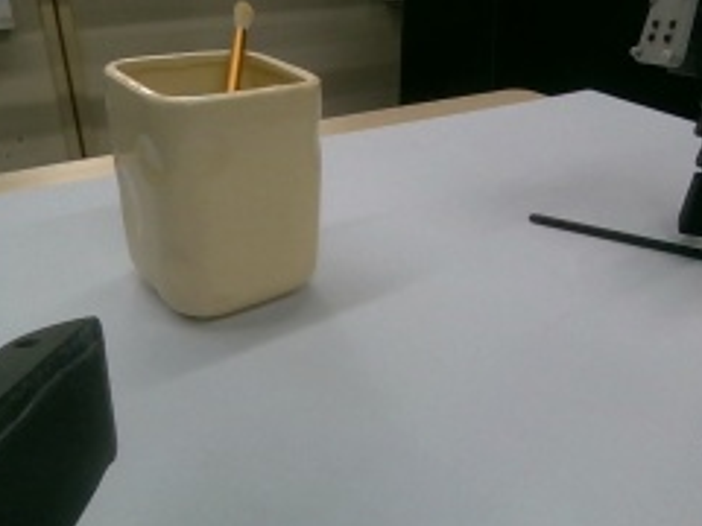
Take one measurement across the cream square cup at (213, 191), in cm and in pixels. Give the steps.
Real size: about 13.6 cm
Opposite edges: (213, 54), (213, 314)
Size in the image = 314 - 54 = 260 px
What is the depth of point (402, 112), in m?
0.690
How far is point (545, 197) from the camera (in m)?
0.462
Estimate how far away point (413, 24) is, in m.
1.445
